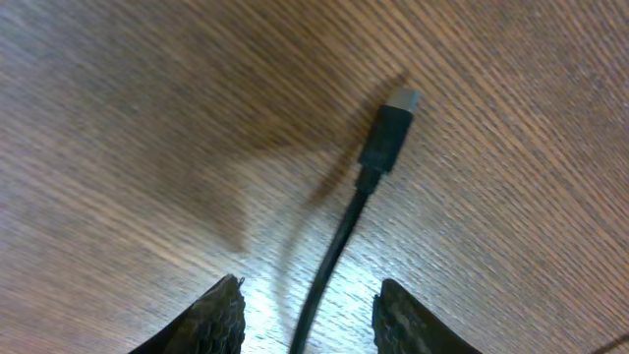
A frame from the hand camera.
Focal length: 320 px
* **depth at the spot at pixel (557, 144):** 109mm
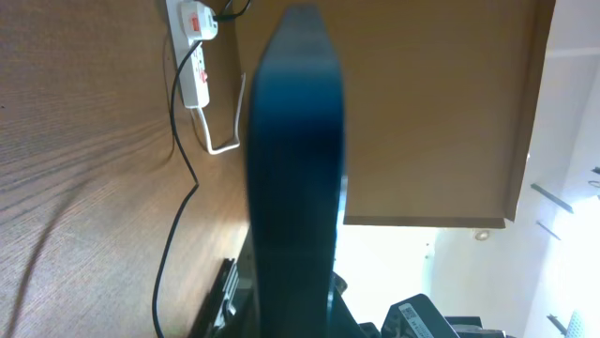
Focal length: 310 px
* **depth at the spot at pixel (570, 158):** 2339mm
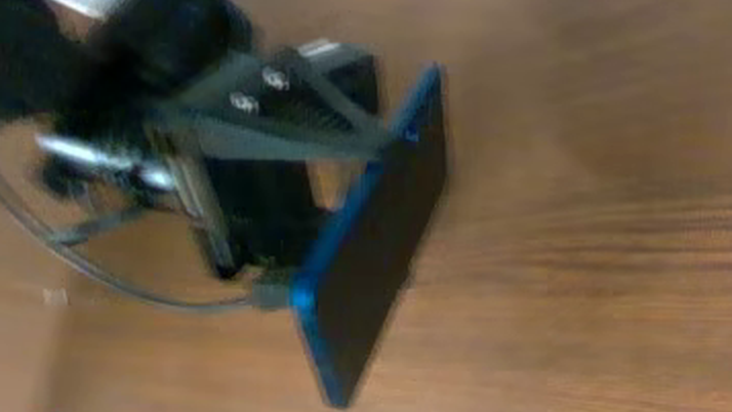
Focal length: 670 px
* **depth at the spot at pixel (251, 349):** 583mm
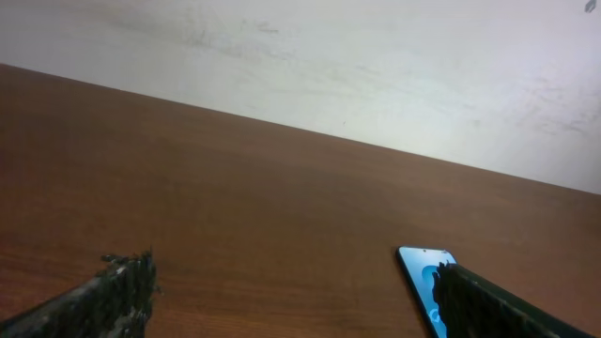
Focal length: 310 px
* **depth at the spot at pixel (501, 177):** 659mm
